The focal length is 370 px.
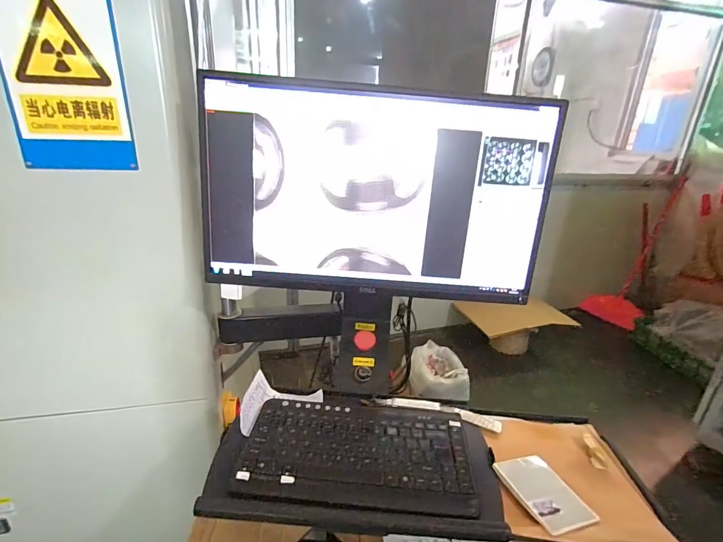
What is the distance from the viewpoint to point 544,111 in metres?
0.544

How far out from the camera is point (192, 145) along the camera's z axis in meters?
0.620

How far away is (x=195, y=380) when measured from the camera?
746mm

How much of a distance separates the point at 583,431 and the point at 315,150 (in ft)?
2.040

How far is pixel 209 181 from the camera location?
572 mm

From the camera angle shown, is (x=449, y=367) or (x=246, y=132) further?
(x=449, y=367)

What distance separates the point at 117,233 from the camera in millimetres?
630

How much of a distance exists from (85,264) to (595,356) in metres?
2.137

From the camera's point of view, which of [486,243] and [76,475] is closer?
[486,243]

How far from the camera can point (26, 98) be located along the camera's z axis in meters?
0.541

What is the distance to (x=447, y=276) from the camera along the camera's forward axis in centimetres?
62.0

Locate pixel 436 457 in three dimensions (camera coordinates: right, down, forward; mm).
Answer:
(103, 257, 508)

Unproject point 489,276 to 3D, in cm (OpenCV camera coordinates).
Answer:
(21.7, 1.0, 62.4)

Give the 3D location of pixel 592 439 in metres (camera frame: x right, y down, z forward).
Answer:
(0.364, 0.266, 0.582)

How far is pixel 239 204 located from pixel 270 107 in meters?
0.154

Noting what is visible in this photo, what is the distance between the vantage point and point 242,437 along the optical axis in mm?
532

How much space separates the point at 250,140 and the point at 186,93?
0.158 m

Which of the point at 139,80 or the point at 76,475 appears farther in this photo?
the point at 76,475

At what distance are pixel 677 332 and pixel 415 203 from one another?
216.8cm

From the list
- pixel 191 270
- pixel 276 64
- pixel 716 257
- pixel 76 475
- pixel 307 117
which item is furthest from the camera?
pixel 716 257

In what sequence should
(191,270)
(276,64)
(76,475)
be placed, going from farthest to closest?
(276,64) > (76,475) > (191,270)

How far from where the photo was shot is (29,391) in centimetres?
71.9

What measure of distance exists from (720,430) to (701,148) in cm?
159.1
